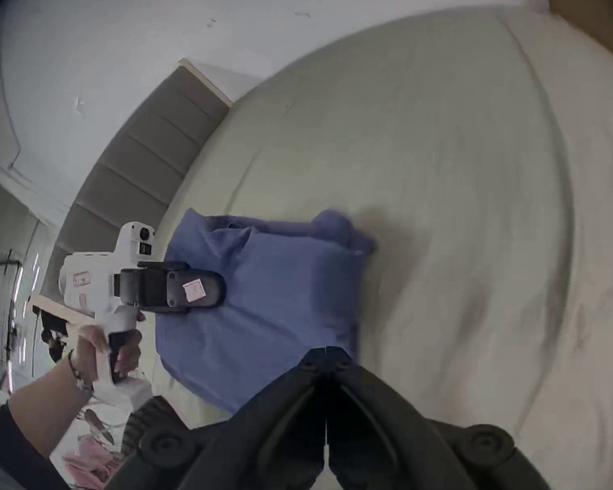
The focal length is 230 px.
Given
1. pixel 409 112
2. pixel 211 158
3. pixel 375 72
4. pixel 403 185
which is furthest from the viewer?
pixel 211 158

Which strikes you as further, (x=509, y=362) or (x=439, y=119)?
(x=439, y=119)

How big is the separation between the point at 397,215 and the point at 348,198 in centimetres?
6.6

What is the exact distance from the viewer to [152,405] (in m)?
0.290

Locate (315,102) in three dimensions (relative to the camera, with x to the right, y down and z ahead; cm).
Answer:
(1.4, -29.6, 42.3)

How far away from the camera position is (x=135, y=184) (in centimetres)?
69.6

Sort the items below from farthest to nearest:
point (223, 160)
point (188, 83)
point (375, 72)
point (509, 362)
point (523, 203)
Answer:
point (188, 83) > point (223, 160) > point (375, 72) > point (523, 203) > point (509, 362)

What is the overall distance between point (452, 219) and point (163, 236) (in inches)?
29.30

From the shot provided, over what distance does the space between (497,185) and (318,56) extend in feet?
2.627

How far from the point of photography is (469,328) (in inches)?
5.12

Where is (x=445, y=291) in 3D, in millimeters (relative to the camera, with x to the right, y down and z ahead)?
(106, 35, 152)

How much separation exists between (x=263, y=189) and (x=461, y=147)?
291 millimetres

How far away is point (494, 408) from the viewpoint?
92 millimetres

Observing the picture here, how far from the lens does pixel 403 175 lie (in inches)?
8.68

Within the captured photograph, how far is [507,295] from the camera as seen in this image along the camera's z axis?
12.1cm

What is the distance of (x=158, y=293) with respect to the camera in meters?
0.197

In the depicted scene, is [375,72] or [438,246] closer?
[438,246]

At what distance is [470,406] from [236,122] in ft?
3.003

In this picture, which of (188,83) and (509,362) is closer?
(509,362)

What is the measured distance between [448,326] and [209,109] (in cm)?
122.1

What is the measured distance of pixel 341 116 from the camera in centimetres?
33.9

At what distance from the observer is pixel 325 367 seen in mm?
86

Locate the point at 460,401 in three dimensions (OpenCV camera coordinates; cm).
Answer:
(10.5, 10.8, 11.0)
